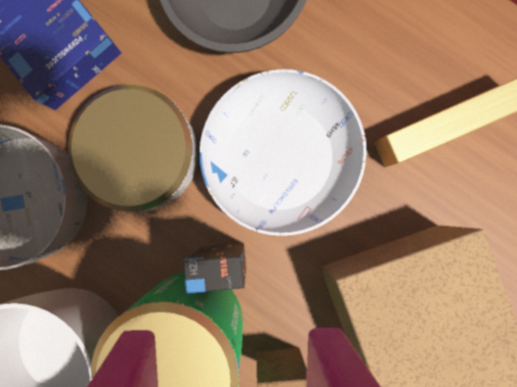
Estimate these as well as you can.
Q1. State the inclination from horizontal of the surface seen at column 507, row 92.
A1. approximately 0 deg

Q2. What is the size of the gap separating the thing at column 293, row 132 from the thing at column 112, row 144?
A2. approximately 0.5 cm

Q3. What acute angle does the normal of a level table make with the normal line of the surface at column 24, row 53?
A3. approximately 0 deg

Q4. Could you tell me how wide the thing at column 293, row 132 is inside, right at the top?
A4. approximately 10.4 cm

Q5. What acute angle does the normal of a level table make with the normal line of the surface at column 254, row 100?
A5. approximately 42 deg

